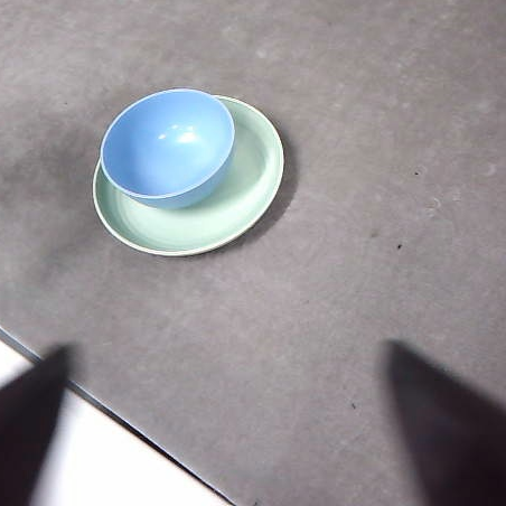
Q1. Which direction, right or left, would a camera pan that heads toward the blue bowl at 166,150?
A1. left

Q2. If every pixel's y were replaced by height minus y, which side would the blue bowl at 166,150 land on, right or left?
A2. left

